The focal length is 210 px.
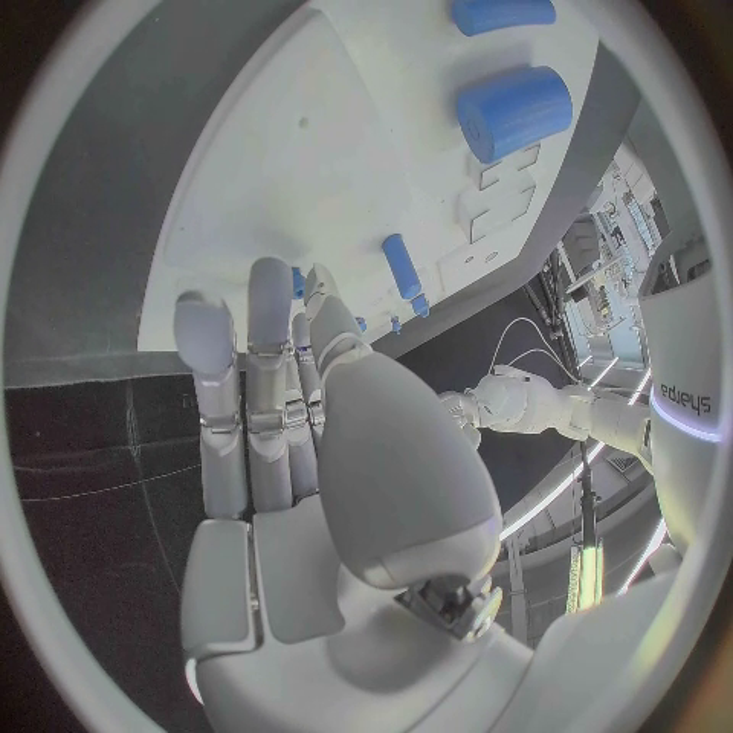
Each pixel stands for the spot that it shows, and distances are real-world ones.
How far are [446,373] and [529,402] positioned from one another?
0.41m

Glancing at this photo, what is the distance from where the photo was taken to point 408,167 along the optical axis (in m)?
0.10

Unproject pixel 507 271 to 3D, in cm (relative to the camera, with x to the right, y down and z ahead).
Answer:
(32.7, -16.8, 36.9)

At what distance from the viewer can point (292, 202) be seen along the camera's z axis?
9.7 centimetres

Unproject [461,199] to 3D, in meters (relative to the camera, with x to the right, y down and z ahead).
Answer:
(0.083, -0.108, 0.135)

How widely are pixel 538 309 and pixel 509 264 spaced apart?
0.46 metres

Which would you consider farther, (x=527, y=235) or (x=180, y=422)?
(x=180, y=422)

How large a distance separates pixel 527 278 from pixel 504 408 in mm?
453

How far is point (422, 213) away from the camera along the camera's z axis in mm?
141

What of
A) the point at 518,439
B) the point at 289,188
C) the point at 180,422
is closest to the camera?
the point at 289,188

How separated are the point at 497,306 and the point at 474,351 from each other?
0.17m

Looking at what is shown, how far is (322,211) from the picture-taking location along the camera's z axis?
111 mm

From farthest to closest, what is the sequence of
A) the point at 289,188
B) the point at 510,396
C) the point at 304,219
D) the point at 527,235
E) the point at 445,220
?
1. the point at 510,396
2. the point at 527,235
3. the point at 445,220
4. the point at 304,219
5. the point at 289,188

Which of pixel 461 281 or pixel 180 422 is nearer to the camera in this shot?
pixel 461 281

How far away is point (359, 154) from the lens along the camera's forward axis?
8.6cm

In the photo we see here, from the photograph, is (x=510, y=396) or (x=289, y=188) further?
(x=510, y=396)

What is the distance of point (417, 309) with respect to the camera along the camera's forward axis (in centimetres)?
28.3

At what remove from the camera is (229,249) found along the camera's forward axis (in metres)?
0.10

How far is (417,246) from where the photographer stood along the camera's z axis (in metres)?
0.18

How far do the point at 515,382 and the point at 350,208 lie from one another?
396 mm

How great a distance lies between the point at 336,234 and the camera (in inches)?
5.24

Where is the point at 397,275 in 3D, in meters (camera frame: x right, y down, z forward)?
(0.027, -0.051, 0.139)
